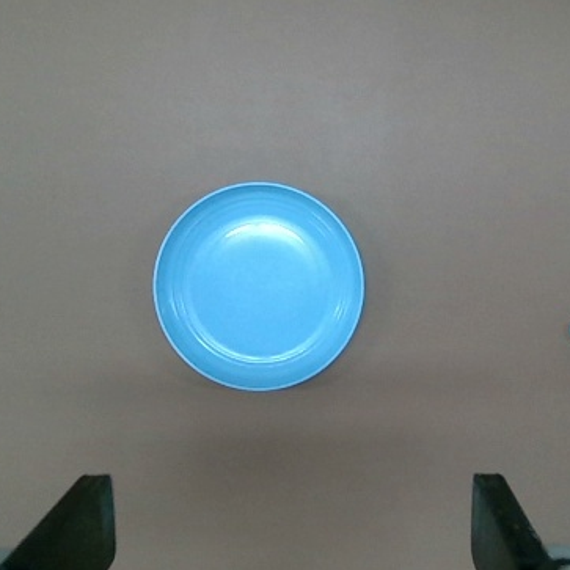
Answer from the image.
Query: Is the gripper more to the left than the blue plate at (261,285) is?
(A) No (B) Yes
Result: (A) No
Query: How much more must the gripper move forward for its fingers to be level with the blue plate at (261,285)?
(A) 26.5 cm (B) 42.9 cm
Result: (B) 42.9 cm
